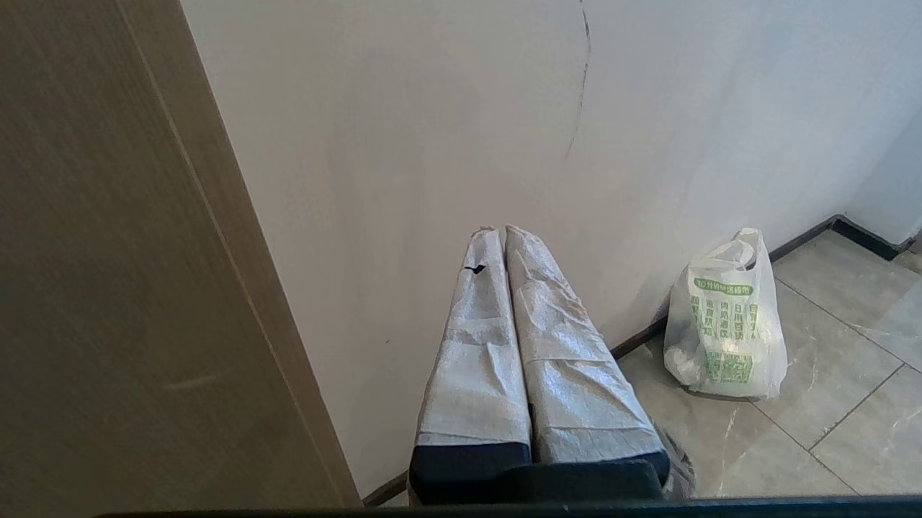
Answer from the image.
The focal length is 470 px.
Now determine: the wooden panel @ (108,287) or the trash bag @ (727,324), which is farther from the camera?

The trash bag.

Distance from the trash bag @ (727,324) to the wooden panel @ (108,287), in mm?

1056 millimetres.

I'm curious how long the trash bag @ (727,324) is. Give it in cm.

33.3 centimetres.

